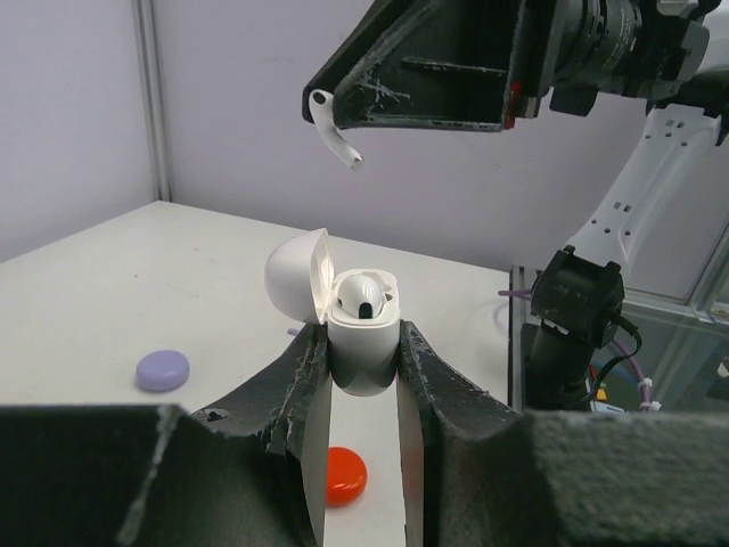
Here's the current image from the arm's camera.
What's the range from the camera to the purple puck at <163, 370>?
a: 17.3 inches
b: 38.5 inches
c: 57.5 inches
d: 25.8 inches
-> a
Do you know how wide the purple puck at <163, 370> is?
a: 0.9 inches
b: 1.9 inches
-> b
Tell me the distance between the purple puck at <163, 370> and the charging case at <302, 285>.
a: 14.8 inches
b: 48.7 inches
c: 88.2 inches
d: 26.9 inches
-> a
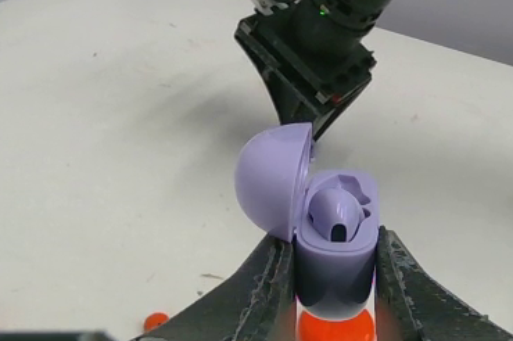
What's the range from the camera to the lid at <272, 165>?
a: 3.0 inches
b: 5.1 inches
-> b
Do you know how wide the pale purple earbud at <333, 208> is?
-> 0.5 inches
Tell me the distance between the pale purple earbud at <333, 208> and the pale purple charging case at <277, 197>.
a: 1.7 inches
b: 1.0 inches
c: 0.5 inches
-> c
